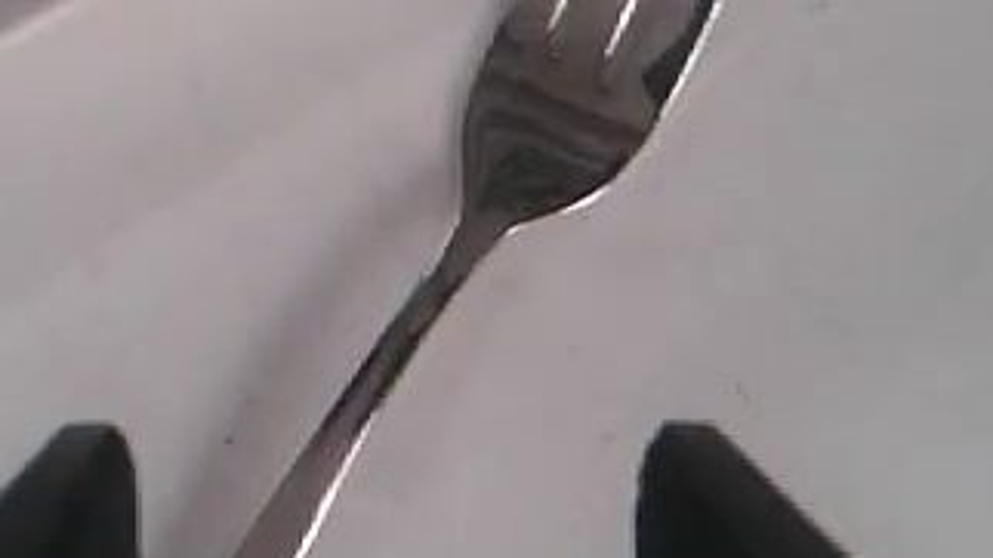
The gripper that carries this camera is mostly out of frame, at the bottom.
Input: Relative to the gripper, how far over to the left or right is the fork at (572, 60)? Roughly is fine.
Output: Right 2 cm
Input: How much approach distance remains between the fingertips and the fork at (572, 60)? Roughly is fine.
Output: 7 cm
